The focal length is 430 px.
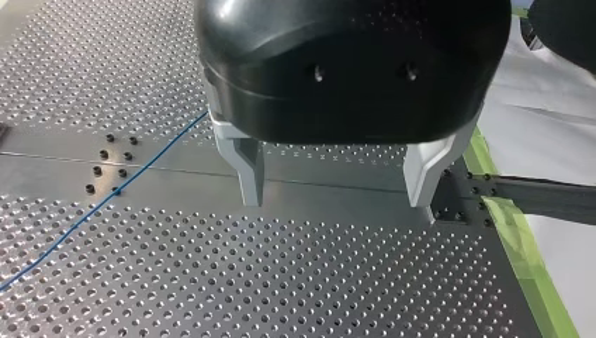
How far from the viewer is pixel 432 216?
0.591 meters

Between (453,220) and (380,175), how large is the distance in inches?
4.70

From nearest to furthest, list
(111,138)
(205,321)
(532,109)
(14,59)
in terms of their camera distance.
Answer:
(205,321)
(111,138)
(14,59)
(532,109)

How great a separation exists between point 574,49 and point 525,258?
67.5 cm

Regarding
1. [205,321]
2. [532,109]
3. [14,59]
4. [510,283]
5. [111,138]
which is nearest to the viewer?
[205,321]

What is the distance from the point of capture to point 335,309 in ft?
1.567

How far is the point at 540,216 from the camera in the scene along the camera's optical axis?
62.0 cm

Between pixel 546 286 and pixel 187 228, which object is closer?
pixel 187 228

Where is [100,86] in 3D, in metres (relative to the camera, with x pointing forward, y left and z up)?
(0.651, 0.307, 0.145)

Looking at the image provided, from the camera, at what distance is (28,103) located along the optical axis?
23.66 inches

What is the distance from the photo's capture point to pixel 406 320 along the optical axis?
0.484m

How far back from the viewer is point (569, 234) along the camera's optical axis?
61.4 centimetres

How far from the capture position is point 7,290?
0.432m

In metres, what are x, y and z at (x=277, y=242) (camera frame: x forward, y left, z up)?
(0.521, 0.031, -0.074)

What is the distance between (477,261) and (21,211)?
1.824 ft

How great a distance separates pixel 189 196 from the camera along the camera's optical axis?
1.784 feet

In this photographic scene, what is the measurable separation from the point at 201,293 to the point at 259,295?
62mm

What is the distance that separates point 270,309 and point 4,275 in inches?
10.80

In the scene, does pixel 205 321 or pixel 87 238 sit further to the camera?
pixel 87 238

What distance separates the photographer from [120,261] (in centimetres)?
47.5

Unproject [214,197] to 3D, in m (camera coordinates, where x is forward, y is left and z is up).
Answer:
(0.549, 0.114, -0.020)

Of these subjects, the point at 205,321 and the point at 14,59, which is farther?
the point at 14,59

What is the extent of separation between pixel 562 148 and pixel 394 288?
475 mm
